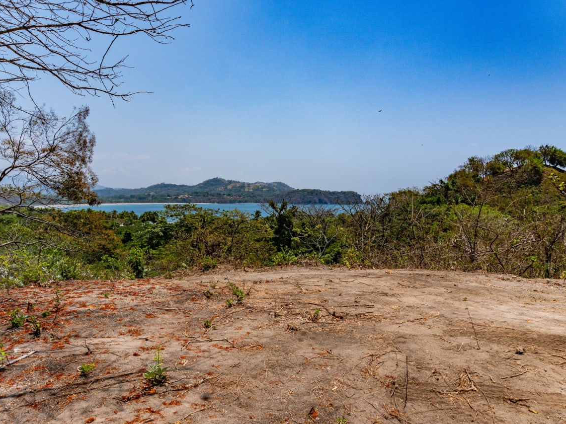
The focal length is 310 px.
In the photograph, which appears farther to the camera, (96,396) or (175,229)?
(175,229)

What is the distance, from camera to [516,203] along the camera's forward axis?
55.8ft

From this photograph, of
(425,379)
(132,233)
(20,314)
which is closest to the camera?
(425,379)

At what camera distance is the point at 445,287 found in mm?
6030

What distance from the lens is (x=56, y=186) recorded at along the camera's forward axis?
864 centimetres

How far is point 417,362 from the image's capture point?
3.07 meters

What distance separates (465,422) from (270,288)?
3.99 m

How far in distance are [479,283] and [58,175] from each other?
1070 centimetres

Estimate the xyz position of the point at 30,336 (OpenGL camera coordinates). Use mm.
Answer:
(-2803, -1390, -3444)

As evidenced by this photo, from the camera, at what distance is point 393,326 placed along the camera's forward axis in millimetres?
3964

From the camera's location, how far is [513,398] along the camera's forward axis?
8.31 feet

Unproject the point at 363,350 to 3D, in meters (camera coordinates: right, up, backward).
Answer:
(0.86, -1.49, -3.34)

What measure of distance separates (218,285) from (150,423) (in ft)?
13.1

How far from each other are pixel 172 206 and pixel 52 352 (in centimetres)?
1347

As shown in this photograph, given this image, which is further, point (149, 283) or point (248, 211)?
point (248, 211)

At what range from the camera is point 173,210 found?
16.0 meters

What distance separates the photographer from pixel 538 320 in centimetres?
419

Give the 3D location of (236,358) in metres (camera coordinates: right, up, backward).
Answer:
(-0.47, -1.49, -3.17)

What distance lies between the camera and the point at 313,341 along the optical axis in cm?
360

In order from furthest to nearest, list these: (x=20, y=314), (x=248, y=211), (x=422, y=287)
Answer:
(x=248, y=211)
(x=422, y=287)
(x=20, y=314)

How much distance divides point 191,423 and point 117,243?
50.0 ft

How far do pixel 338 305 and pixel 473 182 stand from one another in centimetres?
2635

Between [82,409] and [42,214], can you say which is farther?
[42,214]
